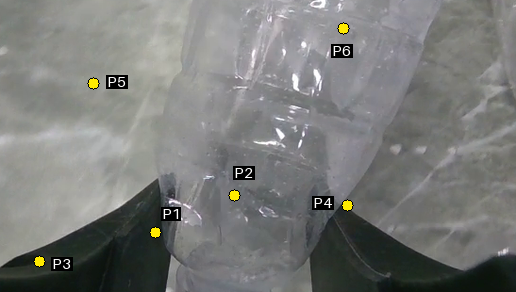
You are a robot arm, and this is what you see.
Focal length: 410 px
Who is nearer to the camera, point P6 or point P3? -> point P3
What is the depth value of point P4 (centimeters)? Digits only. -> 17.9
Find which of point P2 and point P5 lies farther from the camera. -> point P5
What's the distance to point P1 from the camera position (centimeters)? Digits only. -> 10.9
